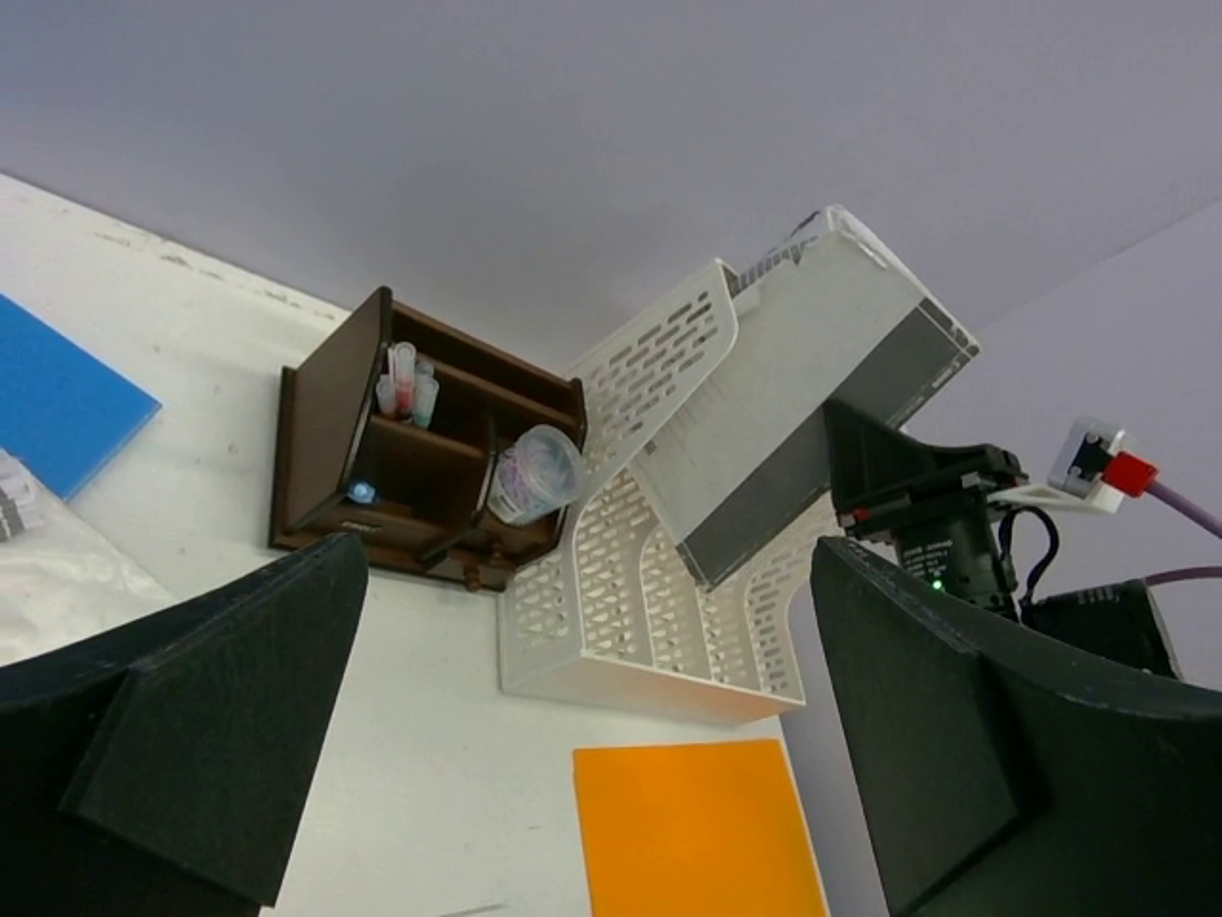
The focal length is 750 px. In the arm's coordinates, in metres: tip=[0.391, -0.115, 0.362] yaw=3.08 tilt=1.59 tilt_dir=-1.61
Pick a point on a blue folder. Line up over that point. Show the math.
Blue folder: at (69, 411)
Going straight down, the gripper lands at: (32, 862)
Gap right in the picture ≈ -0.087 m (measured parallel to the ground, though from here the point appears right of the landing spot)
Gap up in the picture ≈ 0.215 m
Picture right, in the arm's axes = (cos(yaw), sin(yaw)) = (cos(3.08), sin(3.08)) = (-0.998, 0.062)
Picture up, in the arm's axes = (-sin(yaw), cos(yaw)) = (-0.062, -0.998)
Move = gap right × picture right + gap up × picture up = -0.087 × (-0.998, 0.062) + 0.215 × (-0.062, -0.998) = (0.073, -0.220) m
Target = tip + move = (0.391, -0.115) + (0.073, -0.220) = (0.464, -0.335) m
Distance to move = √(0.073² + (-0.220)²) = 0.232 m
Lined up before the move (within 0.02 m)? 0.232 ≥ 0.02, so no
